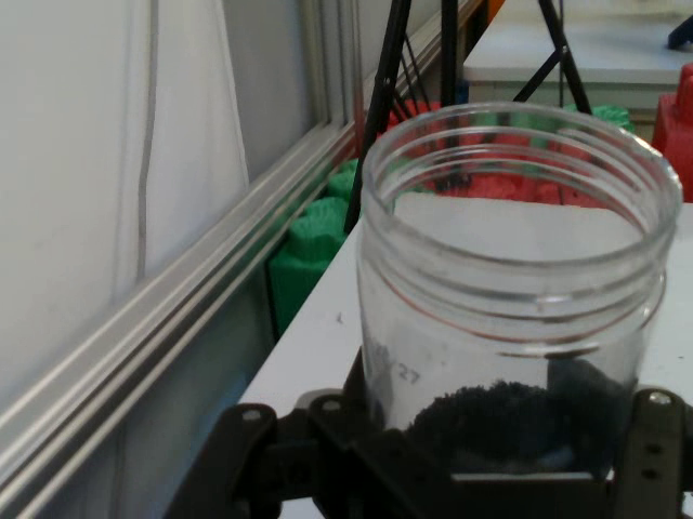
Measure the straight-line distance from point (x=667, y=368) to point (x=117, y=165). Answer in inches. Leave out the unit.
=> 21.1
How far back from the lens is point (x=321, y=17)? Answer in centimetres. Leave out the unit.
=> 105.2
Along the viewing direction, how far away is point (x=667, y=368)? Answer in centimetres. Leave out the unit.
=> 49.6
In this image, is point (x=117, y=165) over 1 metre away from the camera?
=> No.
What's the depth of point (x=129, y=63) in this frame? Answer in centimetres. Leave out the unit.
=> 67.3
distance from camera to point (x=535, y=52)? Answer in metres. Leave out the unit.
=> 1.360
